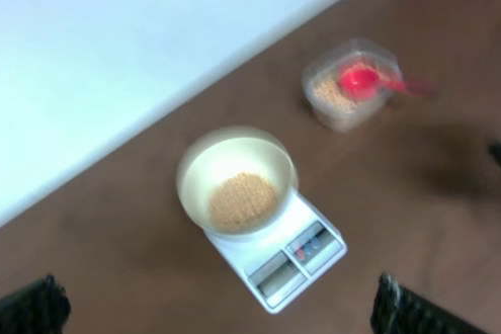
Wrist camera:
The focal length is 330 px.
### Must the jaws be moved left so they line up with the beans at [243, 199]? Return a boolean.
false

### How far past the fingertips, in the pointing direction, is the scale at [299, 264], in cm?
around 30.9 cm

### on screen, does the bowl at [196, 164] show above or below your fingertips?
above

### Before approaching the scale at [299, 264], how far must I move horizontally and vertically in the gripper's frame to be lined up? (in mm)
113 mm to the right, 249 mm down

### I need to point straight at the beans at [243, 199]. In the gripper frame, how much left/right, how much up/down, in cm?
3.3 cm to the right, 18.4 cm down

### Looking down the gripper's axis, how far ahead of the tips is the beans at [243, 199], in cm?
around 38.8 cm

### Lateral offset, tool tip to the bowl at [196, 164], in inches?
1.6 in to the left

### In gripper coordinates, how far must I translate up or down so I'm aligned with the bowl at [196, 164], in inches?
5.1 in down

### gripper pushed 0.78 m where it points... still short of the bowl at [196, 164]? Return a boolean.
false

